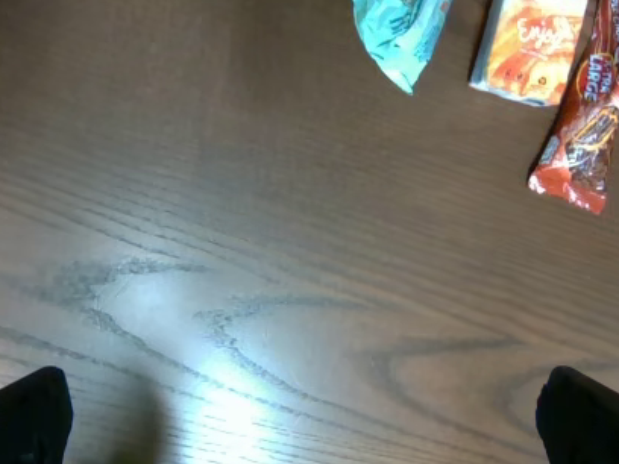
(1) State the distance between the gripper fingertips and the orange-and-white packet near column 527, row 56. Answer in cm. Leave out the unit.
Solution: 25.9
